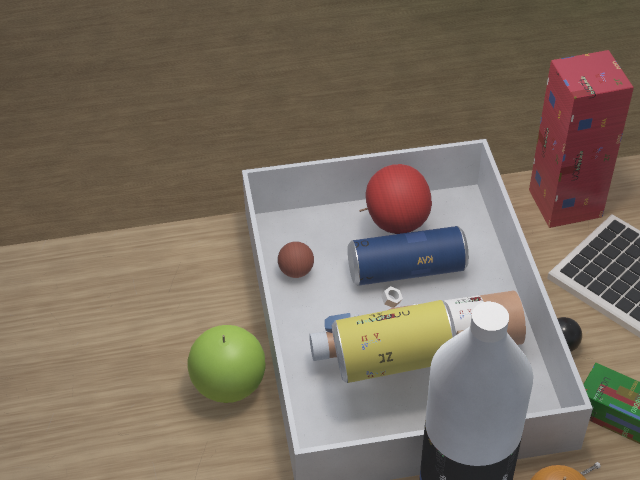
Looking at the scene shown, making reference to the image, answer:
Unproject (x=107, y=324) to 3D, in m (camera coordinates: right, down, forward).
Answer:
(-0.243, 0.096, 1.350)

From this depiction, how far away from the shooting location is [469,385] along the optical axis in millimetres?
978

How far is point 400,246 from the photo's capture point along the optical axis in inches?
53.20

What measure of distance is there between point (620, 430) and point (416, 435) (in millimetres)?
234

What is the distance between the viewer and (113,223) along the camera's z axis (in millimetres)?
2405

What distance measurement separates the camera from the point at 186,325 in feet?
4.42

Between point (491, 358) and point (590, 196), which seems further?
point (590, 196)

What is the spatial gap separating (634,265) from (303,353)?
1.319ft

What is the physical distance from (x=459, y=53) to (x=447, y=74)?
0.271ft

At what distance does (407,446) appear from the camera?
3.833 feet

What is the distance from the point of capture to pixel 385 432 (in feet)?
4.08

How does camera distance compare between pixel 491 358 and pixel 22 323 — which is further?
pixel 22 323

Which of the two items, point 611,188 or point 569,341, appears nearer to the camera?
point 569,341

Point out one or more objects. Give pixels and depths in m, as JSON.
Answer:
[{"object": "can", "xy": [391, 340], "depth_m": 1.197}, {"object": "bottle", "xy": [476, 402], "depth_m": 0.980}]

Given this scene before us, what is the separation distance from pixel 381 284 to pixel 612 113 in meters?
0.33

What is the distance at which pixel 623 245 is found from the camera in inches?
55.12

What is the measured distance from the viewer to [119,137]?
2.58 meters

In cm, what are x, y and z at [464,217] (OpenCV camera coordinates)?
(17.8, -2.8, 145.3)
